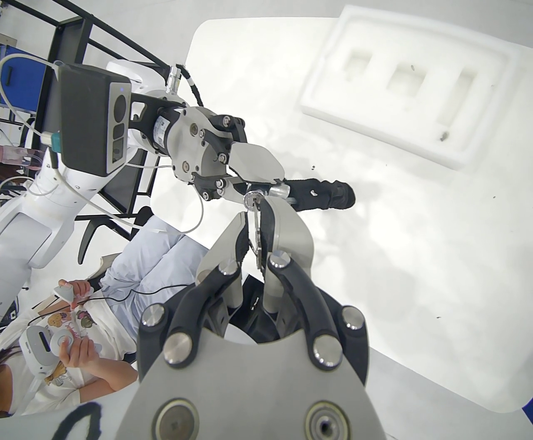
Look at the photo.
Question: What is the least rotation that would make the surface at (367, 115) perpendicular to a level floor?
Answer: around 80 degrees

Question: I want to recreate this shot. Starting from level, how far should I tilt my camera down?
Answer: around 65 degrees

